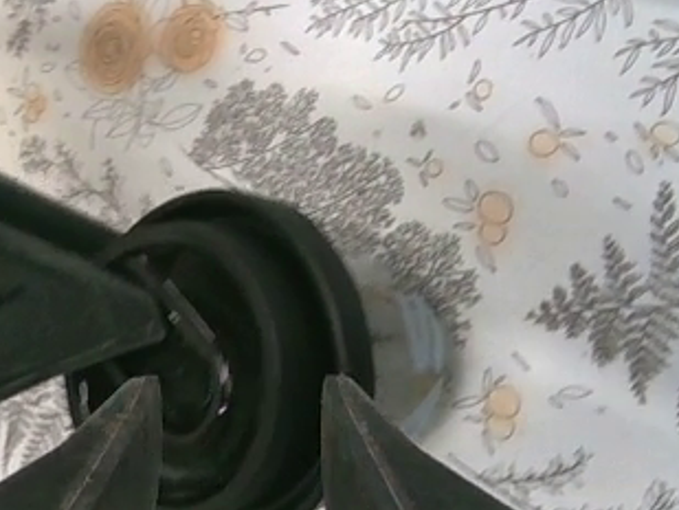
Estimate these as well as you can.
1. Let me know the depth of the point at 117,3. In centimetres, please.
roughly 35.8 centimeters
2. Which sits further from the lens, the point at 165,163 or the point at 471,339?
the point at 165,163
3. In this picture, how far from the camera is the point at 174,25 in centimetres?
roughly 34.2 centimeters
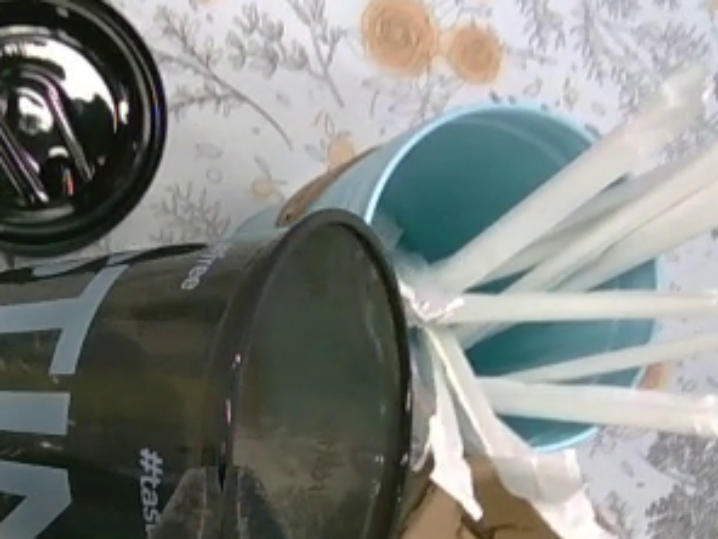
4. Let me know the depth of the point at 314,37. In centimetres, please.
roughly 44.6 centimeters
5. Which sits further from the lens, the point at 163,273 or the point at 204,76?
the point at 204,76
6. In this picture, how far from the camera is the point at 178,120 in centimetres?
roughly 41.5 centimeters
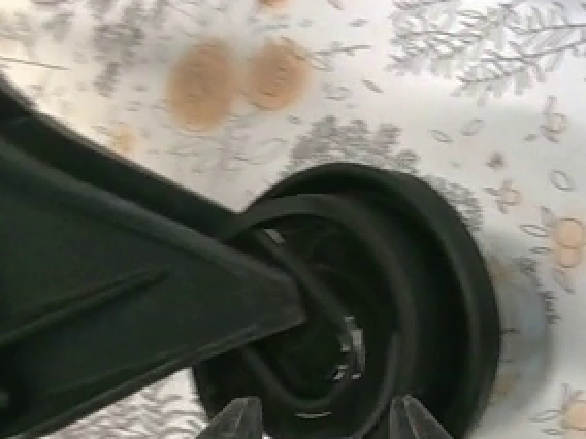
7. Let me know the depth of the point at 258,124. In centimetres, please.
roughly 34.8 centimeters
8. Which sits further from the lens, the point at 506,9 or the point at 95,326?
the point at 506,9
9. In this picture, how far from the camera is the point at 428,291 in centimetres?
roughly 17.9 centimeters
